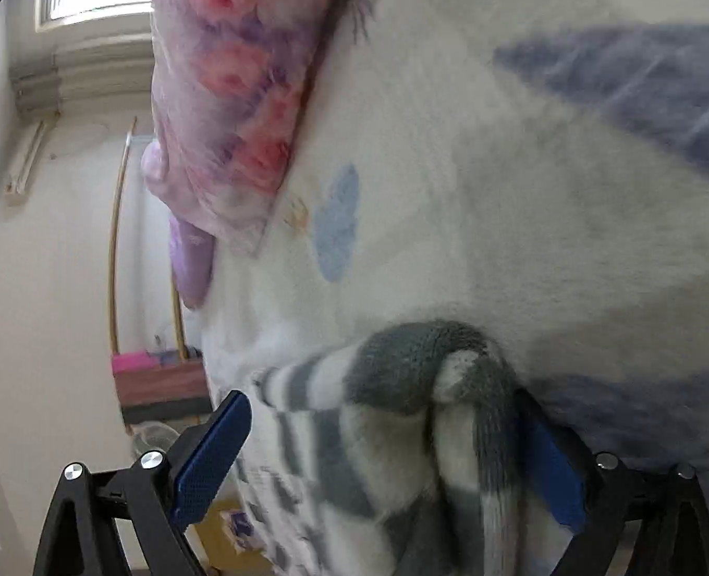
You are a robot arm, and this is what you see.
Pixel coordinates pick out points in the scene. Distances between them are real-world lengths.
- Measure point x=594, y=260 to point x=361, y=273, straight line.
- Point x=361, y=273 lies at a distance from point x=594, y=260 of about 13.0 cm.
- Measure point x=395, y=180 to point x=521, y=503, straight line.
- Point x=521, y=503 lies at a distance from point x=395, y=180 of about 15.1 cm.
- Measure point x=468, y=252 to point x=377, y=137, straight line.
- Point x=377, y=137 lies at a distance from point x=468, y=252 of about 9.0 cm.
